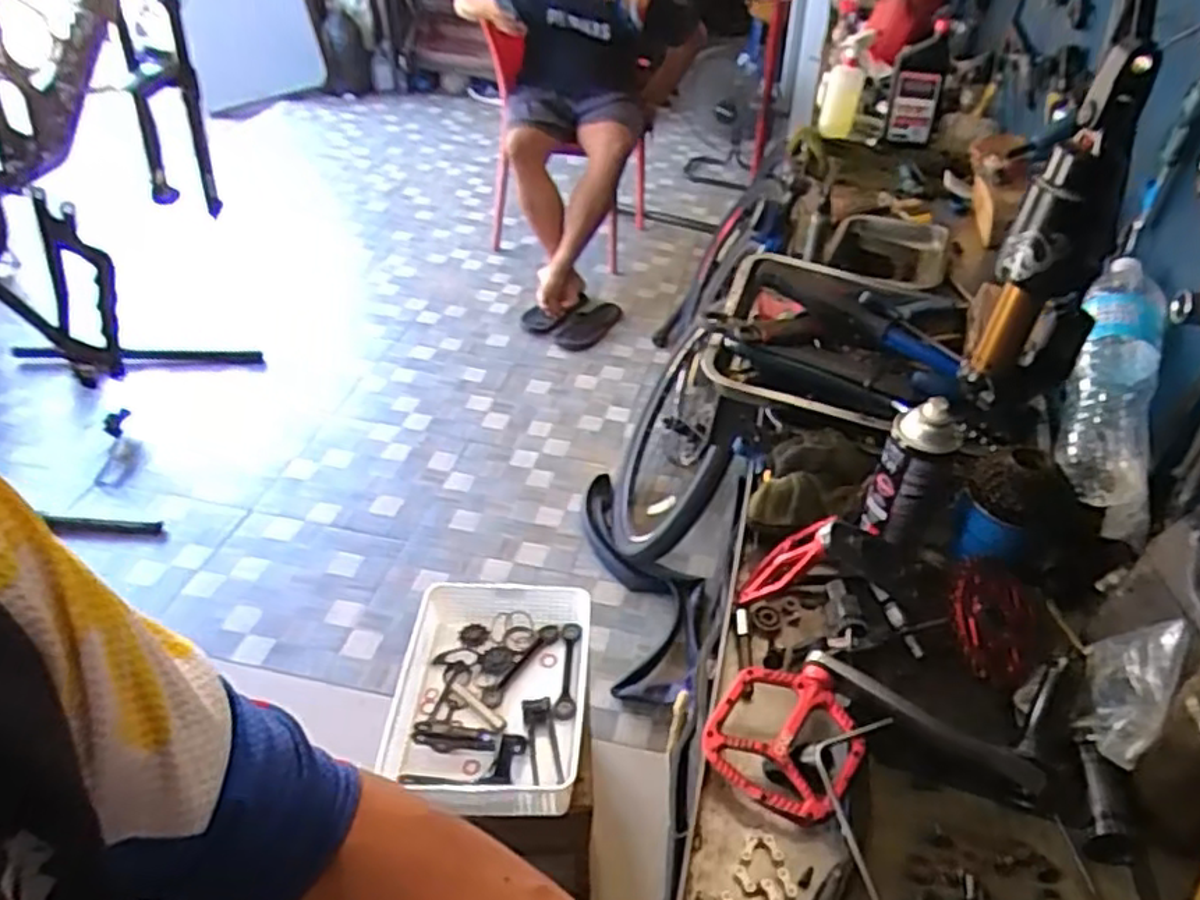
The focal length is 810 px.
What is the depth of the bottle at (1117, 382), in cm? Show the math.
Opposite edges: (1129, 258), (1097, 508)
True span ≈ 27.7 cm
Span in the image = √((1129 - 1097)² + (508 - 258)²) = 252 px
Distance = focal length × true span / span in the image = 810 × 27.7 / 252 = 89.0 cm
